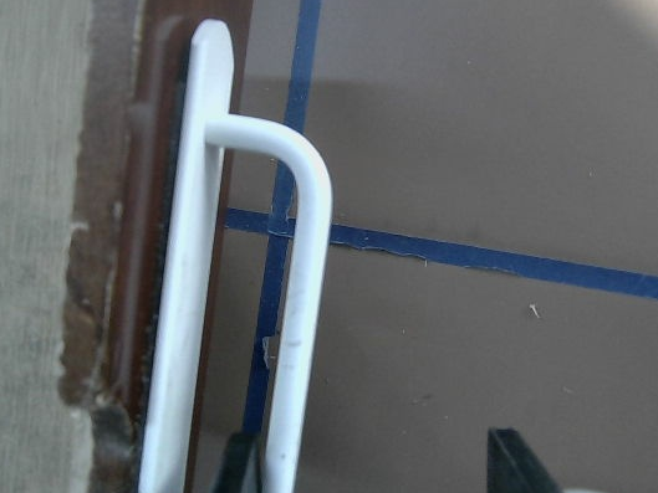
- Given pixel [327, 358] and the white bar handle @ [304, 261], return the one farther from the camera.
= pixel [327, 358]
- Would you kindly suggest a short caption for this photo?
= Close-up of a white bar handle
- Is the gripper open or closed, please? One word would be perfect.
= Open
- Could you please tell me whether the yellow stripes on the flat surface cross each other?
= They do cross, but they're blue.
